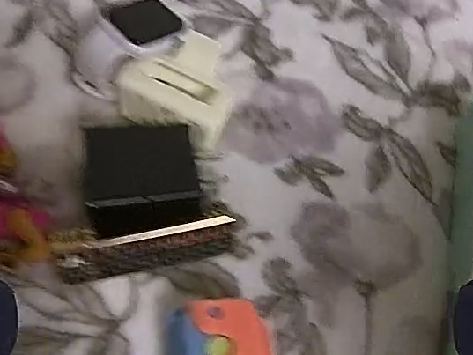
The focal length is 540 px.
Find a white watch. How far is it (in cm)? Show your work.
Location: (137, 28)
Edges: (75, 79), (166, 5)
Apparent size = √((166 - 75)² + (79 - 5)²) = 117 px
Actual size ≈ 5.9 cm
Distance = focal length × actual size / apparent size = 540 × 5.9 / 117 = 27.2 cm
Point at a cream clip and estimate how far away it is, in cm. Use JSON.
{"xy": [173, 94], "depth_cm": 25.3}
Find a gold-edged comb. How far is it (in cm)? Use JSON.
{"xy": [151, 250], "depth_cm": 22.5}
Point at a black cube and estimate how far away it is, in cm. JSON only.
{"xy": [139, 175], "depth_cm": 23.1}
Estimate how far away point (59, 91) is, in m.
0.279
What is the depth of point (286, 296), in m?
0.239
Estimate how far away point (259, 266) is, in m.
0.245
